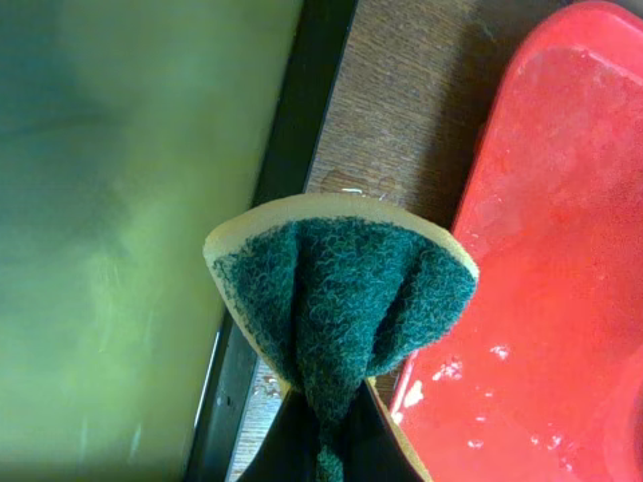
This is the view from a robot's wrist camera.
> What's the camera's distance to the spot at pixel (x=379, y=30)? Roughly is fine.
17 centimeters
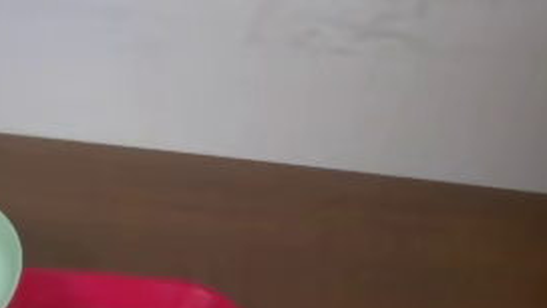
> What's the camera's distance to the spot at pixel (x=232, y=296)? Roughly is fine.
42 centimeters
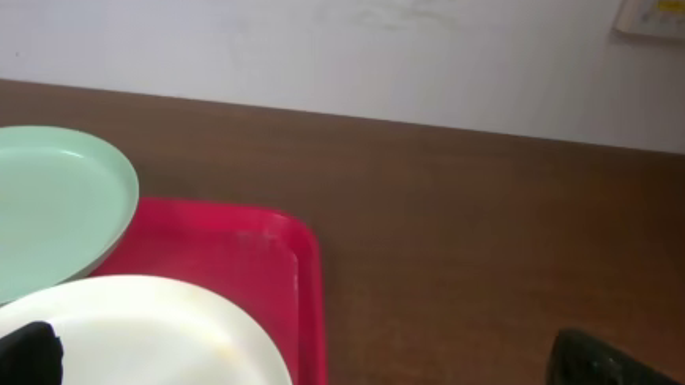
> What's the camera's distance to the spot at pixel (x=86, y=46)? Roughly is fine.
56 centimeters
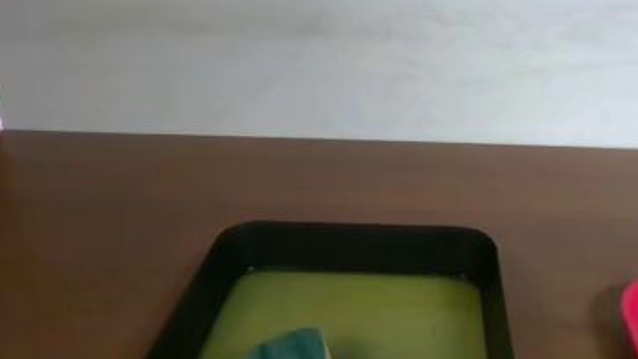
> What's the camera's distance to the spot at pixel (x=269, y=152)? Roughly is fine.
61 centimeters
